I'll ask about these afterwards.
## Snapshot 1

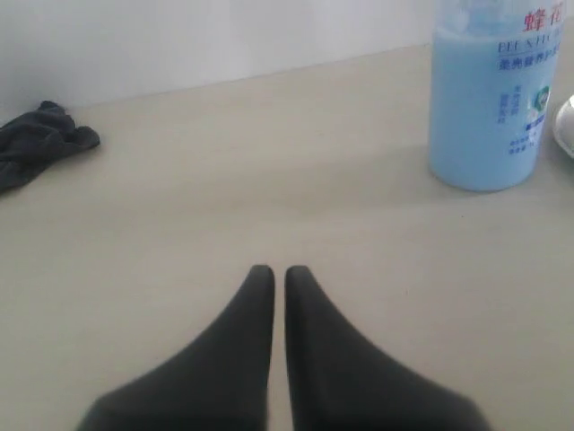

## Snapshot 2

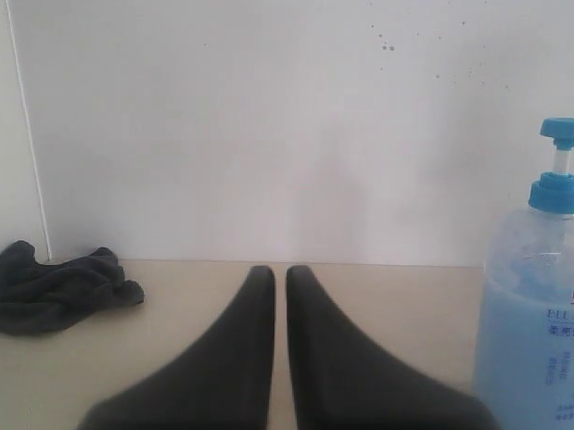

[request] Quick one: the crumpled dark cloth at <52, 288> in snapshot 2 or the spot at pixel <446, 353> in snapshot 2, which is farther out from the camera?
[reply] The crumpled dark cloth at <52, 288> in snapshot 2
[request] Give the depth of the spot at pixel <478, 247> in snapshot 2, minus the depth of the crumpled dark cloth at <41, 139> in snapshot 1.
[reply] 0.13 m
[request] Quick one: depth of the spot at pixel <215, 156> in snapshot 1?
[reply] 0.51 m
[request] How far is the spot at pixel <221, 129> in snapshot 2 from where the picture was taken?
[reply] 0.65 m
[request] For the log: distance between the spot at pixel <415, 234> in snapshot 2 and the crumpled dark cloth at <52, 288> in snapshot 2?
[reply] 0.51 m
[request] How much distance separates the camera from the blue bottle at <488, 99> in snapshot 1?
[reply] 0.33 m
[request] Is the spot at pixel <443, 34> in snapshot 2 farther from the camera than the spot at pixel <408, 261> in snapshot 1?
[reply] Yes
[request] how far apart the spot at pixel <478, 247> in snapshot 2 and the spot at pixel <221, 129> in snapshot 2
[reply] 0.42 m
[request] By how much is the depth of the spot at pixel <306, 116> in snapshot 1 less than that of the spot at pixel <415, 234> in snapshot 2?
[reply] 0.15 m
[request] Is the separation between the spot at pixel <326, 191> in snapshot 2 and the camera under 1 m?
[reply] Yes
